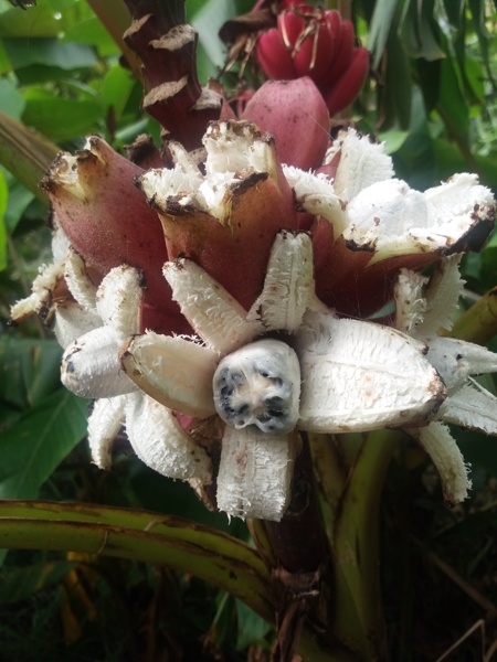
Query: Could you check if the white peel segment at (362, 376) is closer to the camera than 0.12 meters?
Result: no
Query: Could you check if the point at (156, 77) is closer to the camera than 0.1 meters?
Result: no
Query: Could you check if the unripe pink banana at (293, 120) is closer to the camera than 0.1 meters?
Result: no
Query: Could you check if the point at (485, 412) is closer to the camera than 0.7 meters?
Result: yes
Query: Could you check if the point at (350, 172) is closer to the camera than 0.2 meters?
Result: no
Query: Could you check if the point at (276, 474) is closer to the camera than 0.2 meters?
Result: no
Query: I'm wondering how far the unripe pink banana at (293, 120) is from the white peel segment at (362, 376). Measure in metres.
Result: 0.103 meters
